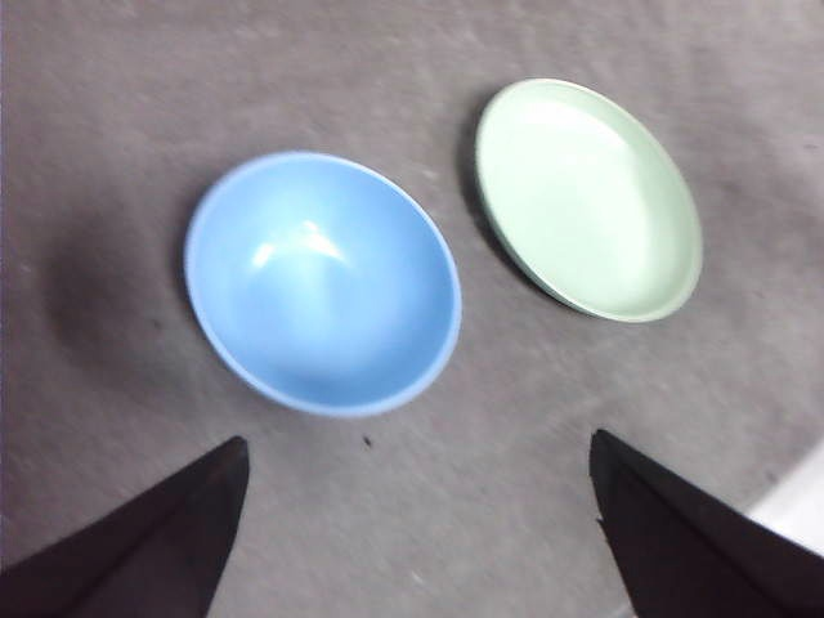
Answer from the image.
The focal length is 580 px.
What's nearer the camera in this picture, the green plate located at (587, 200) or the blue bowl located at (322, 276)?
the blue bowl
Quick check: how far is the blue bowl located at (322, 276) from the green plate located at (587, 200)?
approx. 0.237 m
Before I pick it up, is the blue bowl located at (322, 276) wider than 0.06 m? (yes/no)
yes
